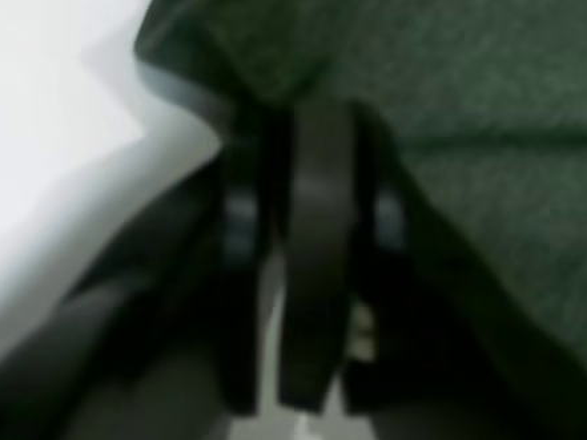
Is distance camera to the point at (56, 270) smaller than 8 inches?
(1) Yes
(2) No
(1) Yes
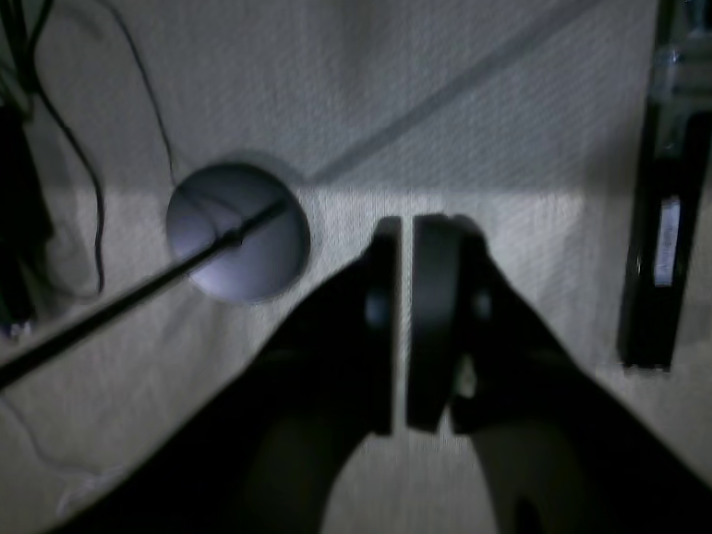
Is distance camera to the point at (341, 94) smaller than 8 inches?
(1) No
(2) Yes
(1) No
